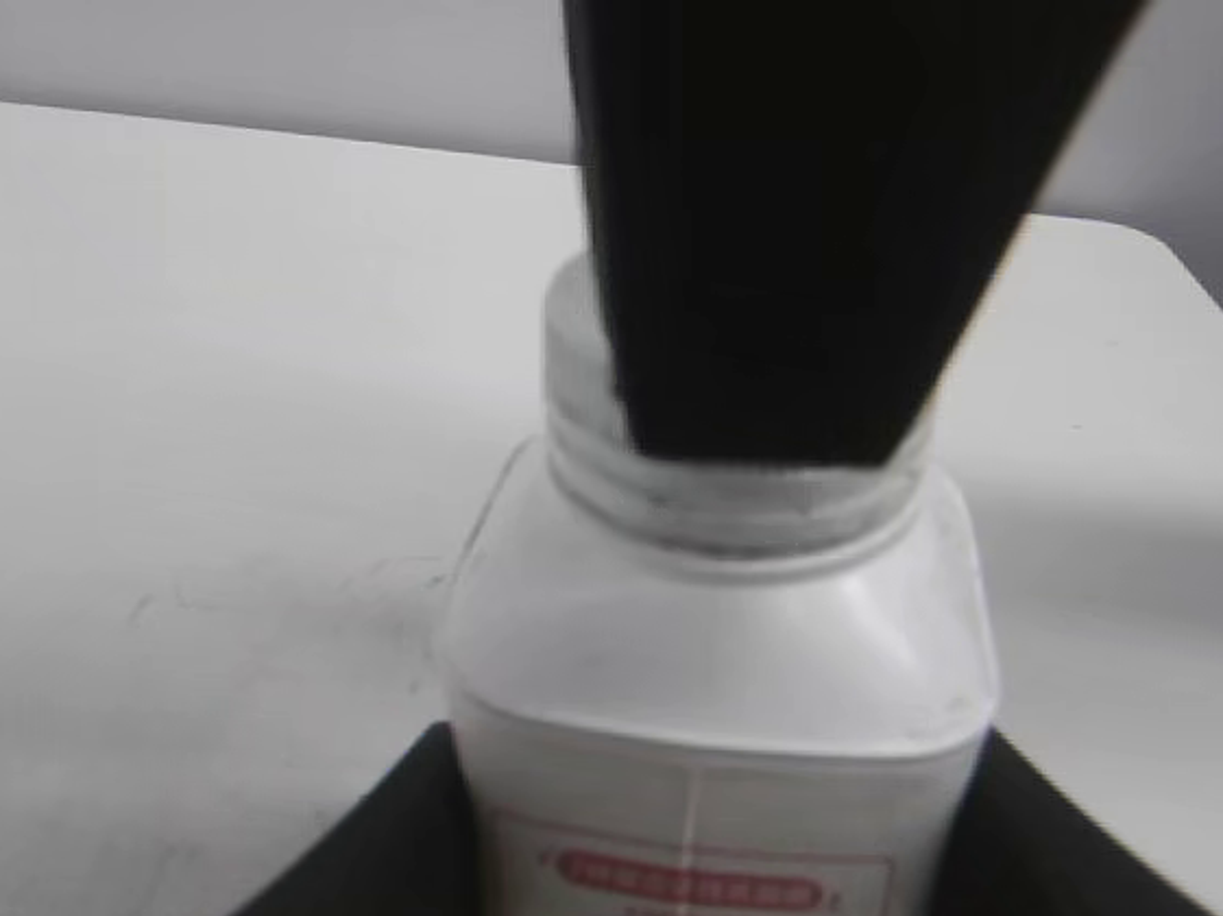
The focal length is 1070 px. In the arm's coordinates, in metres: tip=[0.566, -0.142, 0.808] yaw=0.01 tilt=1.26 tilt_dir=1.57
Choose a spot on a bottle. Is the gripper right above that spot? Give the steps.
Bottle: at (716, 740)
Spot straight below the gripper: (706, 804)
Offset right in the picture: about -0.001 m
Offset up in the picture: about -0.011 m, after correcting for the viewing angle (in raw pixels, the point is above the landing spot)
Picture right, in the arm's axes = (cos(yaw), sin(yaw)) = (cos(0.01), sin(0.01)) = (1.000, 0.010)
Picture up, in the arm's axes = (-sin(yaw), cos(yaw)) = (-0.010, 1.000)
Move = offset right * picture right + offset up * picture up = -0.001 * (1.000, 0.010) + (-0.011) * (-0.010, 1.000) = (-0.001, -0.011) m
Target = tip + move = (0.566, -0.142) + (-0.001, -0.011) = (0.565, -0.153) m
Distance to move = sqrt((-0.001)^2 + (-0.011)^2) = 0.011 m
Lined up (within 0.02 m)? 0.011 < 0.02, so yes
